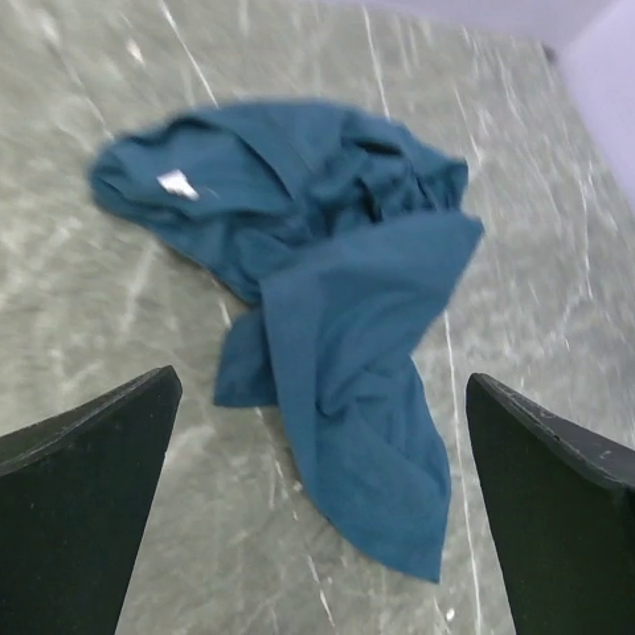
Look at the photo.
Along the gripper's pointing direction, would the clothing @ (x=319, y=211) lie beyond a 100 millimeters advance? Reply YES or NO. YES
